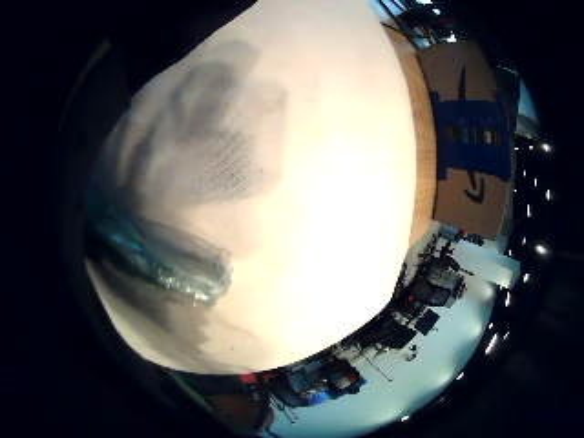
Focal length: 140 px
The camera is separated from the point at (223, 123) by 3.6 centimeters.
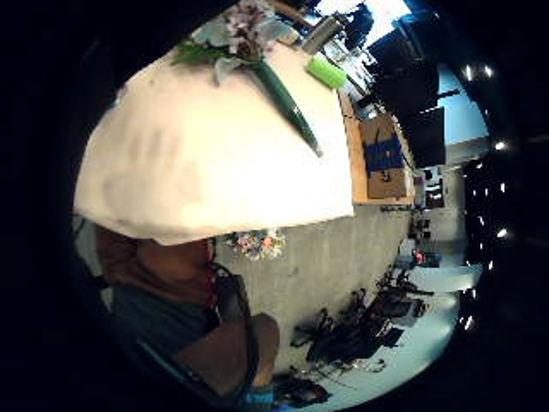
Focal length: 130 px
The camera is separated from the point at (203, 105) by 20.0 centimeters.
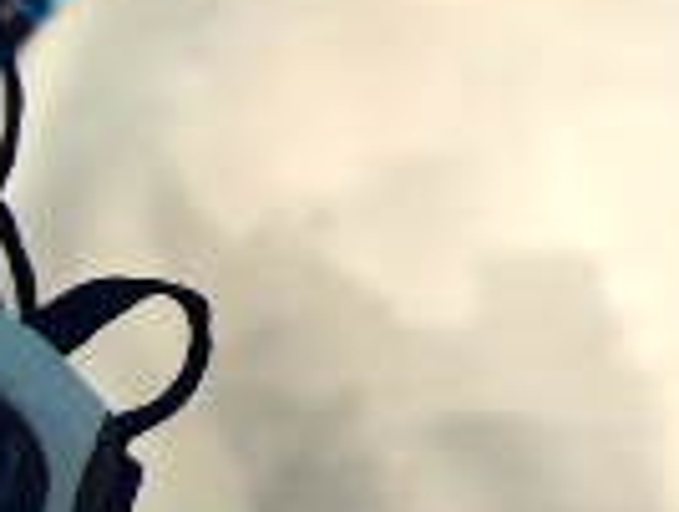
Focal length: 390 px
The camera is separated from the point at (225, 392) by 19.6 centimeters.
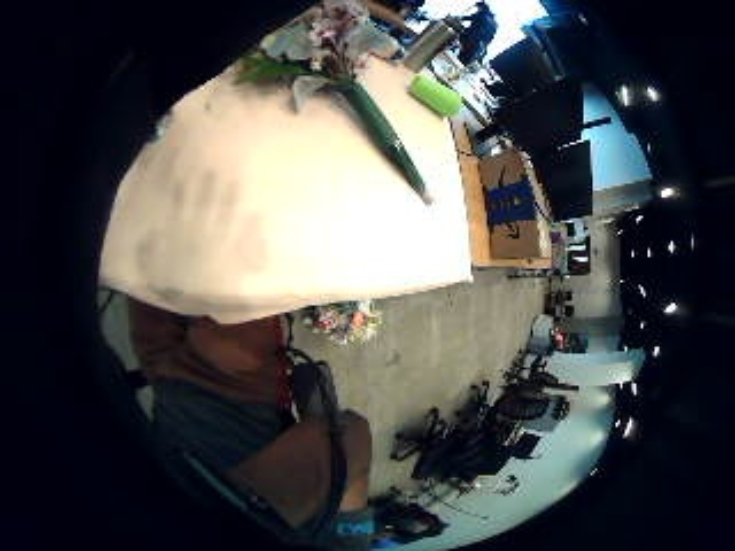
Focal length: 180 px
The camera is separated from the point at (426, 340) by 138.5 centimeters.
